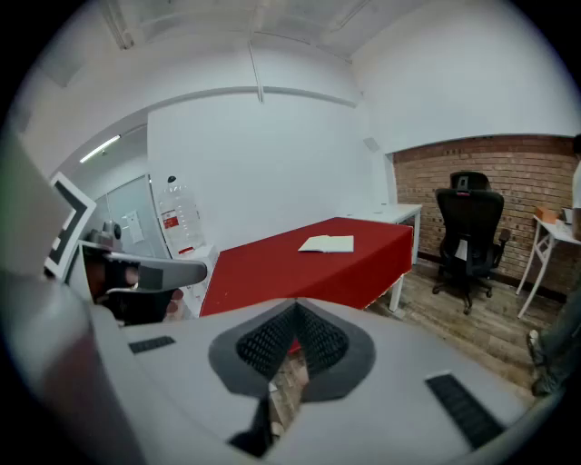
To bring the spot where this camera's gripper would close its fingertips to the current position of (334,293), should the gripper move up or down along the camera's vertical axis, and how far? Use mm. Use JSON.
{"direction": "down", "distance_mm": 203}

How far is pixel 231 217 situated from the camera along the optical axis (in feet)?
3.50

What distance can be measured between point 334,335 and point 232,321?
5.8 centimetres

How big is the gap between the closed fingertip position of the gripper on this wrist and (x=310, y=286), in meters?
0.40

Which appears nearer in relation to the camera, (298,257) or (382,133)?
(298,257)

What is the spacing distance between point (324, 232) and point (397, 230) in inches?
20.11

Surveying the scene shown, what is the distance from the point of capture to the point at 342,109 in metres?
1.33

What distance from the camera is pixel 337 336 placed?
0.206 ft

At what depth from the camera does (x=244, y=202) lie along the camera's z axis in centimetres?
109.1

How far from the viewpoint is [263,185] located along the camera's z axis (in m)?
1.13

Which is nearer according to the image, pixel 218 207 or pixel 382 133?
pixel 218 207

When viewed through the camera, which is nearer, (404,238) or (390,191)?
(404,238)

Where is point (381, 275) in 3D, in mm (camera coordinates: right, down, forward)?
(477, 243, 647)

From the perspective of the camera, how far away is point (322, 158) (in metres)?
1.31

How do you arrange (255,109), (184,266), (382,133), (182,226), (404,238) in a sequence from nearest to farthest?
(184,266) → (404,238) → (182,226) → (255,109) → (382,133)

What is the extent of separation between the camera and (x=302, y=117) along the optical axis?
45.91 inches

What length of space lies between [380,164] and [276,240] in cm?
166.1

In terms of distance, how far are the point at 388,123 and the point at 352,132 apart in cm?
50.1

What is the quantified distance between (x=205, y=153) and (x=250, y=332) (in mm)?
1283

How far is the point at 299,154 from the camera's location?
1.21 m

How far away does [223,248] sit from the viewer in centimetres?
106.8

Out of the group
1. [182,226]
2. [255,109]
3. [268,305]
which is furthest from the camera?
[255,109]

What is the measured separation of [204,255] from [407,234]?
49.81 inches

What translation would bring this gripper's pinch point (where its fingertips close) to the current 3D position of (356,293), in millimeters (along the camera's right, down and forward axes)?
(300, 241, 466)

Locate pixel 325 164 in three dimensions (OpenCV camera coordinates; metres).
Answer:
(0.334, -0.690, 1.330)

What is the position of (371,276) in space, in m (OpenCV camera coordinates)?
(0.388, 0.227, 0.607)

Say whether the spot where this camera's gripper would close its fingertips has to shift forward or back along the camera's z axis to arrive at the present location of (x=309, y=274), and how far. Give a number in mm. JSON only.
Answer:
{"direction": "forward", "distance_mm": 436}
